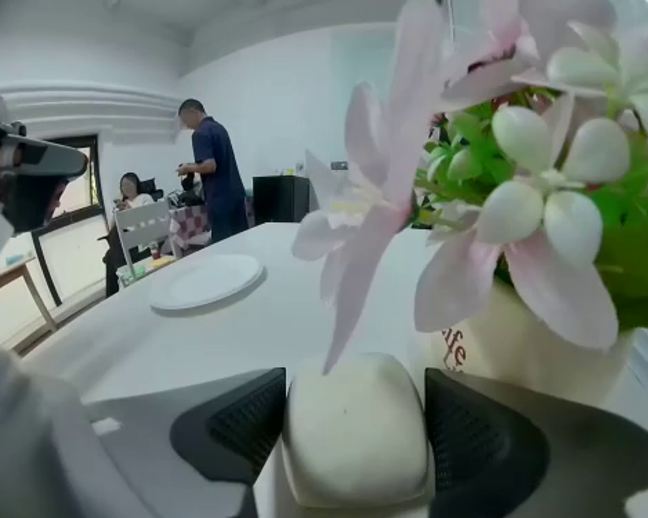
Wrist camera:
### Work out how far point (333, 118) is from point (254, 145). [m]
0.93

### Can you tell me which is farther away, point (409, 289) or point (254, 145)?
point (254, 145)

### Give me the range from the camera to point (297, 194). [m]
1.93

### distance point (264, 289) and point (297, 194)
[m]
1.81

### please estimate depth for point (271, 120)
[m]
2.00

